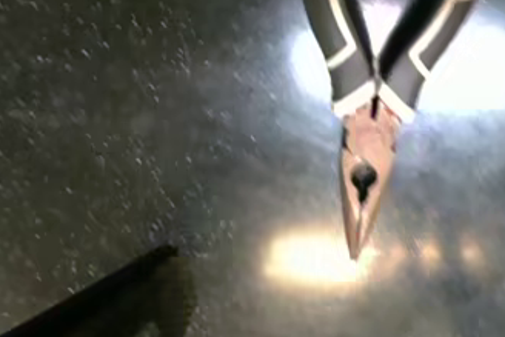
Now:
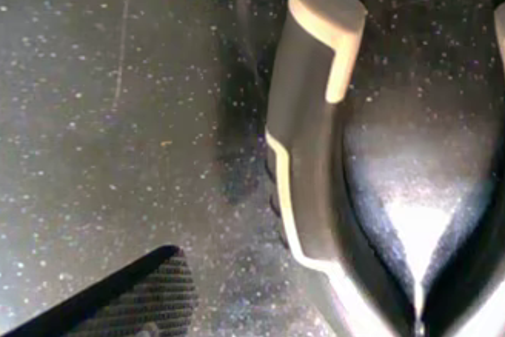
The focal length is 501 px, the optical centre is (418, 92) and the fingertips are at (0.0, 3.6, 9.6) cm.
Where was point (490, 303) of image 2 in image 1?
[431, 24]
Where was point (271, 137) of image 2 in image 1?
out of view
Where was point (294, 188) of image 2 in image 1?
out of view
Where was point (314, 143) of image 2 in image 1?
out of view
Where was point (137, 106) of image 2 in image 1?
out of view
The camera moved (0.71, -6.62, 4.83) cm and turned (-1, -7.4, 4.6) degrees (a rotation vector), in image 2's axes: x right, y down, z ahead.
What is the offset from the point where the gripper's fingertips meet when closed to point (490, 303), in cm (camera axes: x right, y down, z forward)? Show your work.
Match in image 1: (431, 24)
Lens distortion: small
Without the rotation = (431, 24) rotated by (1, 7.4, -4.6) degrees = (490, 11)
Shift in y = 11 − 303 = -292 px
Pixels from centre = 11 − 92 = -81 px
Depth = (focal length × move down − pixels from centre × move ahead) / shift = (501 × (-6.62) − (-81) × 4.83) / (-292) = (-3316.62 − (-391.23)) / (-292) = -2925.39 / (-292) = 10.0 cm
Right of the camera = (x − centre x) × depth / focal length = (490 − 418) × 10.0 / 501 = 1.4 cm
Down from the camera = (y − centre y) × depth / focal length = (303 − 92) × 10.0 / 501 = 4.2 cm
Offset = (right, down, depth) − fingertips = (1.4, 4.2, 10.0) − (0.0, 3.6, 9.6) = (1.4, 0.6, 0.4) cm
Is that point where the fingertips would close? yes
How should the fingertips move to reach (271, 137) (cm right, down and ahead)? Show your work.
Match in image 1: out of view, so can't triangulate
Depth by eye ≈ 8.4 cm
Right of the camera = (x − centre x) × depth / focal length = (271 − 418) × 8.4 / 501 = -2.5 cm
Down from the camera = (y − centre y) × depth / focal length = (137 − 92) × 8.4 / 501 = 0.8 cm
Offset = (right, down, depth) − fingertips = (-2.5, 0.8, 8.4) − (0.0, 3.6, 9.6) = (-2.5, -2.8, -1.2) cm
Is that point where the fingertips would close? no
